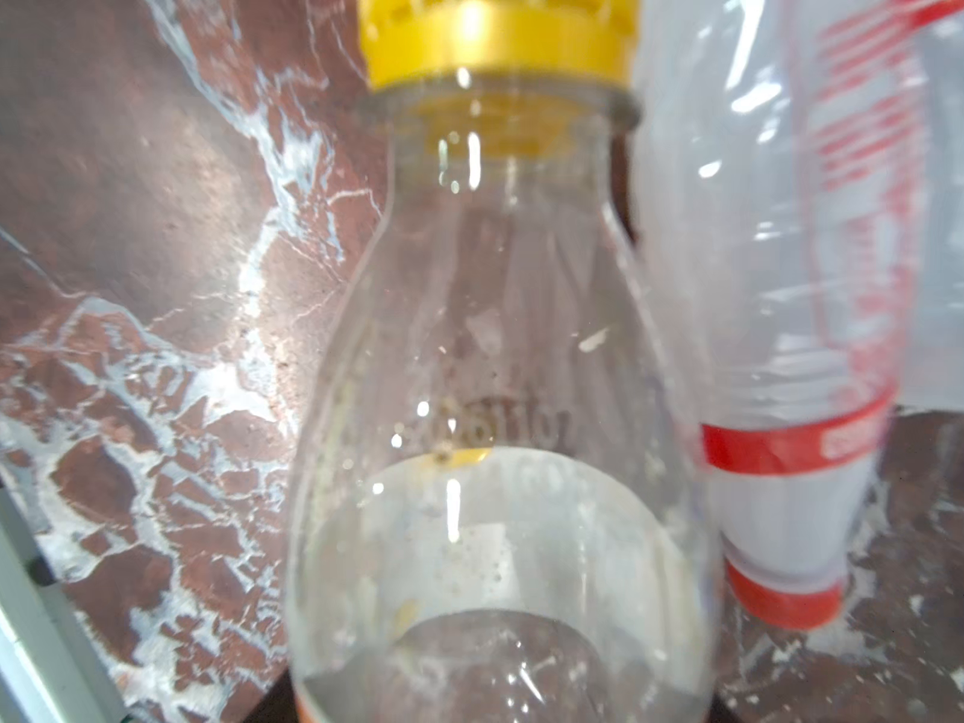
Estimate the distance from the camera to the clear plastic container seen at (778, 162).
2.9 inches
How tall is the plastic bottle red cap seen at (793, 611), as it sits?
1.3 inches
